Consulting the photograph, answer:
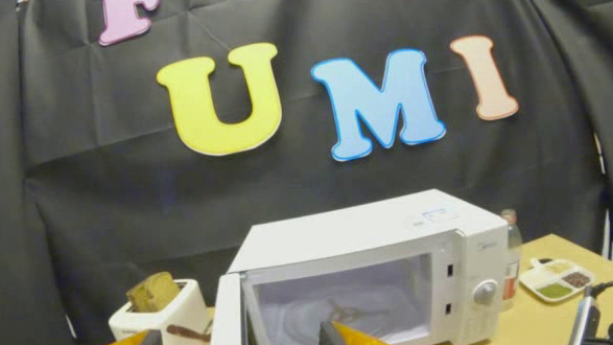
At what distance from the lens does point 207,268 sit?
892mm

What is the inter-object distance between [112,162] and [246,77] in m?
0.49

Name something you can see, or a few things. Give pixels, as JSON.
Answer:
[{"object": "open microwave", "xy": [372, 278]}]

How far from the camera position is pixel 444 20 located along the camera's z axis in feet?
3.31

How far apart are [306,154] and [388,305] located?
0.52 meters

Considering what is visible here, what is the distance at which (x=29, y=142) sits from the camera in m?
0.76

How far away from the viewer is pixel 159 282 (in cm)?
60.7

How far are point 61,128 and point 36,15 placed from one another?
0.60 metres

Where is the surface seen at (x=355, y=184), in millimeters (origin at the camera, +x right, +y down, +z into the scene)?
(147, 39, 985)

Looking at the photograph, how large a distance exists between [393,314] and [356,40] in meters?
0.87

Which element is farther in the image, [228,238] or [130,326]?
[228,238]

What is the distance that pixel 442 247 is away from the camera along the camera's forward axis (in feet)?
1.62

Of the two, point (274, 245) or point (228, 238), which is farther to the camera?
point (228, 238)

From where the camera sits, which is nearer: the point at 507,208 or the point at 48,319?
the point at 48,319

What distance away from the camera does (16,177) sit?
696 millimetres

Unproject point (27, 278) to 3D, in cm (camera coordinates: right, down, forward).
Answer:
(-76.2, 34.3, 64.6)

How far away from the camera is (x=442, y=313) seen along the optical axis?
51.3 cm

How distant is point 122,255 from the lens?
0.84 m
